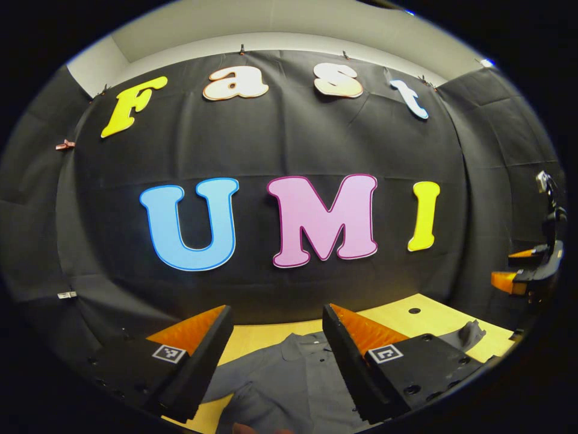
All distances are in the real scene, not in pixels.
line length the point at [147, 249] to the point at [264, 161]:
511 mm
line length the point at [172, 191] to the point at [209, 103]:
367 mm
line length the point at [167, 325] to the point at [289, 189]:
813 mm
the point at [167, 325] distance to camera:
582 mm
sensor-to-point at [147, 249] distance:
512 mm
camera-to-point at [264, 161] distance:
550 mm
